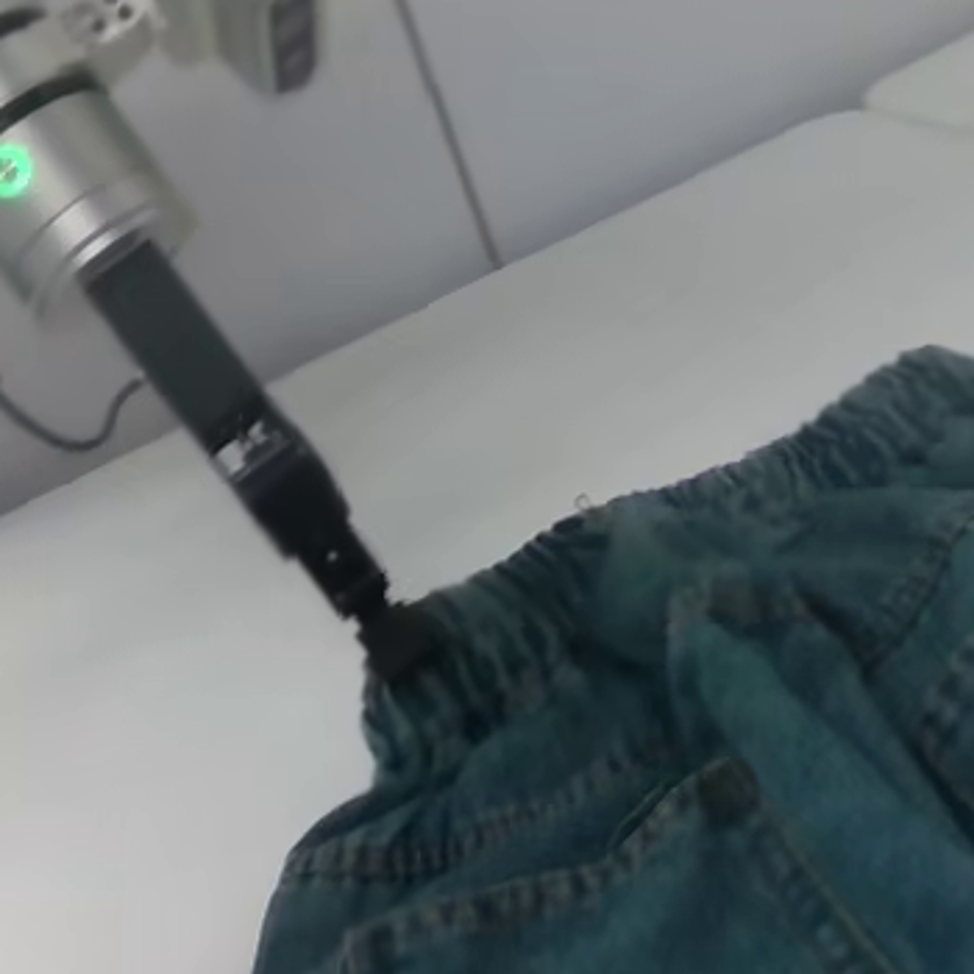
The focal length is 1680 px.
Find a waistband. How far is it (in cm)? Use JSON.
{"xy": [524, 627], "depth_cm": 51.8}
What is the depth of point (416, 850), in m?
0.466
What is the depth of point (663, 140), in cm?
88.2
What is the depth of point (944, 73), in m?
0.873
